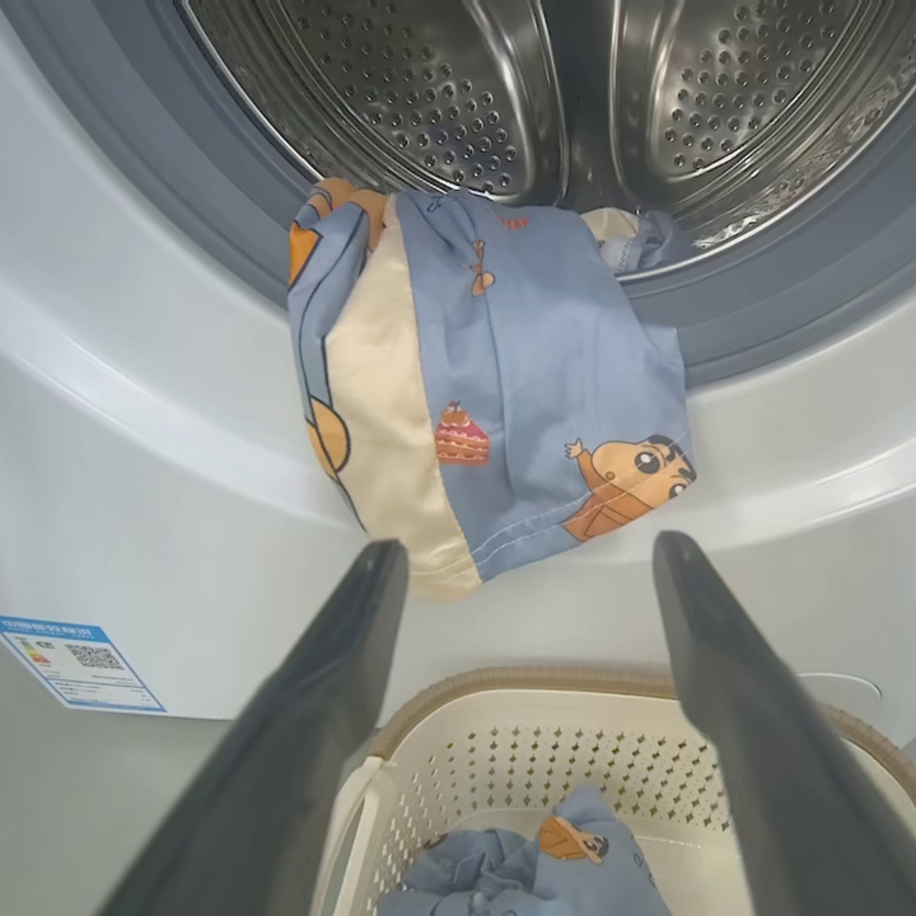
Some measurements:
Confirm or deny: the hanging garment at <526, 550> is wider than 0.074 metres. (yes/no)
yes
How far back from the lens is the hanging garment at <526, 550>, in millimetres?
226 millimetres
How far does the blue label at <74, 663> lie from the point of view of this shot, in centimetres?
35.3 centimetres
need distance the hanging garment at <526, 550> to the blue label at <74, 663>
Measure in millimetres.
304 millimetres
